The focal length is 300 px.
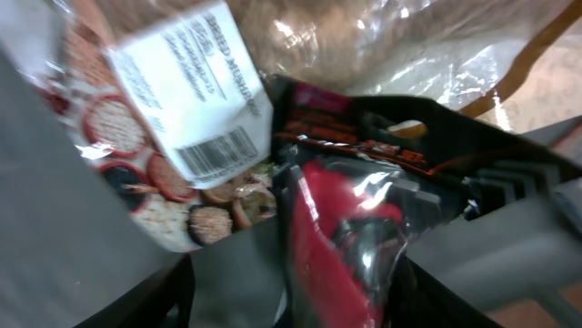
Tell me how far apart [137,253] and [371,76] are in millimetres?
120

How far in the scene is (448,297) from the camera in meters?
0.065

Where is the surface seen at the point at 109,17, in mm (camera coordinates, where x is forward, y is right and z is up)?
(96, -60, 48)

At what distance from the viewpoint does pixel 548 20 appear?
10.9cm

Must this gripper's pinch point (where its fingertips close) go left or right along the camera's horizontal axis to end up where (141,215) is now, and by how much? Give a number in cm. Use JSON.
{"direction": "left", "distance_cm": 6.0}

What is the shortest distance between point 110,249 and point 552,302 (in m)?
0.190

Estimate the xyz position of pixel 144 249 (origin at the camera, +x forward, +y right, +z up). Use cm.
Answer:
(12.5, -6.3, -3.6)

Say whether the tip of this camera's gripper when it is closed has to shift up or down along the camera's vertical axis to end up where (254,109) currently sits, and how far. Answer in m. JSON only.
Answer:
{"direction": "up", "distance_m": 0.053}

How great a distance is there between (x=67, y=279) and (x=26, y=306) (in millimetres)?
25

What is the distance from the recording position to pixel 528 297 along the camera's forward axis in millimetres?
130

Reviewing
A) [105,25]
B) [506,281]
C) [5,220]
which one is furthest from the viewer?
[506,281]

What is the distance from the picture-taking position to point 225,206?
11.6 centimetres

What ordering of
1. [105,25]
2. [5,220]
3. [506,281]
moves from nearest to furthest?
1. [105,25]
2. [5,220]
3. [506,281]

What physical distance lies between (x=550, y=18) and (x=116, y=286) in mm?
207

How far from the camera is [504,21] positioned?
10.8cm

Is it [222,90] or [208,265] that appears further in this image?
[208,265]

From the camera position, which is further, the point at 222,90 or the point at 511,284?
the point at 511,284

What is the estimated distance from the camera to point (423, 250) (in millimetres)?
132

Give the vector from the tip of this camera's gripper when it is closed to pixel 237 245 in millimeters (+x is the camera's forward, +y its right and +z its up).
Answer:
(30, -22, 0)

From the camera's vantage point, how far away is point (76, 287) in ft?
0.425

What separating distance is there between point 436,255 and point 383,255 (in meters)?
0.072

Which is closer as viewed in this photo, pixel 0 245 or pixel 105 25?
pixel 105 25

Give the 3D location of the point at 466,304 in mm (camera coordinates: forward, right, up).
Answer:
(63, 37, -30)

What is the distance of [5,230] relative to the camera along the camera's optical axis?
119 mm

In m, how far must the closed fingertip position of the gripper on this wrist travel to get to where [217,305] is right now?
0.060

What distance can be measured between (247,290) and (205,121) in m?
0.078

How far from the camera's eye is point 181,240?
12.2 cm
